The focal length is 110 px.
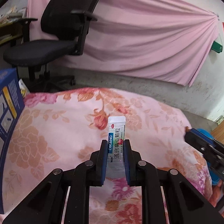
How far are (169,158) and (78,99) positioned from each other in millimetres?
208

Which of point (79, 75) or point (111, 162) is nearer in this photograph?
point (111, 162)

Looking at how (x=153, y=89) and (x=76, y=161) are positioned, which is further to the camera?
(x=153, y=89)

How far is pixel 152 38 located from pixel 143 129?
880 millimetres

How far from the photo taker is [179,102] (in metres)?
1.280

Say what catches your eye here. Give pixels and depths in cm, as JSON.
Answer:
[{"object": "floral pink cloth", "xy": [44, 130], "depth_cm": 12.2}, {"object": "white medicine sachet", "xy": [116, 137], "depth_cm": 11.3}]

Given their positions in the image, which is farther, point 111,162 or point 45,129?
point 45,129

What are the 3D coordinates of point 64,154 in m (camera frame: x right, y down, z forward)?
(-0.056, 0.049, 0.108)

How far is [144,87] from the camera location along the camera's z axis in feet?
3.683

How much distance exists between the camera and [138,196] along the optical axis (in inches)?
3.66

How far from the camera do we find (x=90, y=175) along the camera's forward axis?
0.214ft

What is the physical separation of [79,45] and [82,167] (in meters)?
0.601

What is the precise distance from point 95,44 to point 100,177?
90.4 cm

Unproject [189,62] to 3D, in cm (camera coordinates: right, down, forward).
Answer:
(80.3, -52.6, 79.4)

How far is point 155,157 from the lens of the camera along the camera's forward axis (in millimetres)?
151

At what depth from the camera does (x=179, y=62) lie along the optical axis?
2.647 feet

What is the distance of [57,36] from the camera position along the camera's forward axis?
2.013 ft

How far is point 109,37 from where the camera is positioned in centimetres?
69.9
